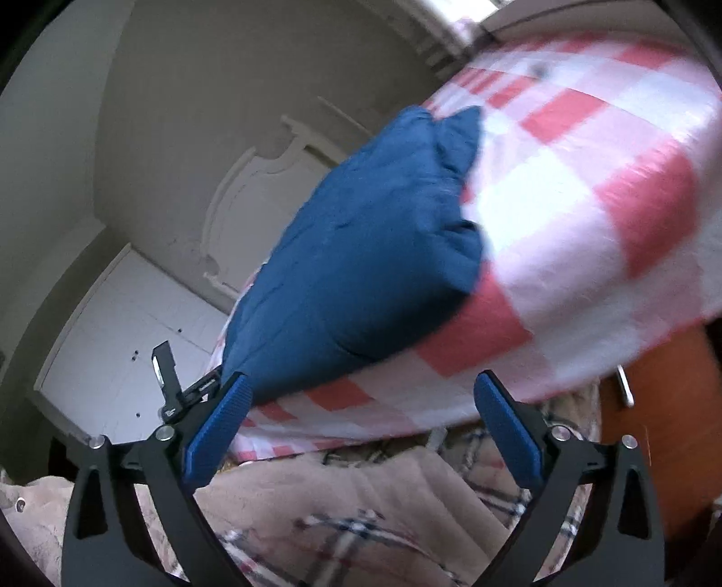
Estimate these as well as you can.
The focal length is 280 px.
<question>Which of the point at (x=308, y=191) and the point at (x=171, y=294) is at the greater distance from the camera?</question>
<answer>The point at (x=171, y=294)</answer>
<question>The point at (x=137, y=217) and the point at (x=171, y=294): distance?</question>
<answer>0.83 meters</answer>
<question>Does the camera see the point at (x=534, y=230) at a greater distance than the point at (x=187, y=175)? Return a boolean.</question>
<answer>False</answer>
